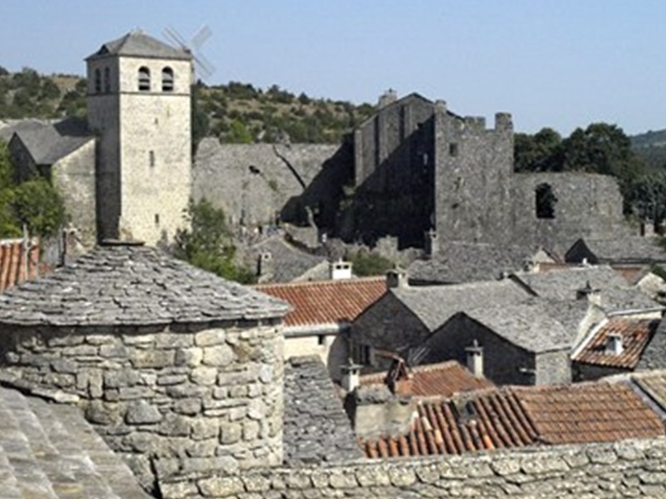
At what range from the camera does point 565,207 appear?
69.6 m

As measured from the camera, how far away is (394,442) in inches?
603

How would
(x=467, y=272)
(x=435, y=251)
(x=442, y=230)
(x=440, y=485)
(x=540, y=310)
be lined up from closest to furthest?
(x=440, y=485)
(x=540, y=310)
(x=467, y=272)
(x=435, y=251)
(x=442, y=230)

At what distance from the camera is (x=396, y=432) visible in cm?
1562

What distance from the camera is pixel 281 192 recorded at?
7429 cm

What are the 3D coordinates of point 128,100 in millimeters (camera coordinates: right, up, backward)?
(-9190, 6685, -58303)

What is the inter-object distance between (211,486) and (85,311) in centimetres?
161

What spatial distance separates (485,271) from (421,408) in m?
28.4

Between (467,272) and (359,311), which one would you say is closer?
(359,311)

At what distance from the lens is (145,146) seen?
59.2 metres

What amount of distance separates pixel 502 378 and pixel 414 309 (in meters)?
4.43

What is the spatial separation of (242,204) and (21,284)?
6331 cm

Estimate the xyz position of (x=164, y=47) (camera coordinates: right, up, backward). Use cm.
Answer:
(-784, 942, -6041)

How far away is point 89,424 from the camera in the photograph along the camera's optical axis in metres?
7.81

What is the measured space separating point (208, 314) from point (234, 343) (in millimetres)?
311

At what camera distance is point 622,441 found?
8696mm

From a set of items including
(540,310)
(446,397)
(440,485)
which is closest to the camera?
(440,485)

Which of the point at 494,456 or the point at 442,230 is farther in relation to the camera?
the point at 442,230

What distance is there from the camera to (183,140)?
60.6 metres

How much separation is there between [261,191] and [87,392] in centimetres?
6529

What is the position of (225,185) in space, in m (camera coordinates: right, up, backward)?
(-5.83, 3.49, -70.58)

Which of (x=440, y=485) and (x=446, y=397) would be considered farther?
(x=446, y=397)

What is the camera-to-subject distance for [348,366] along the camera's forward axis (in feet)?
70.1
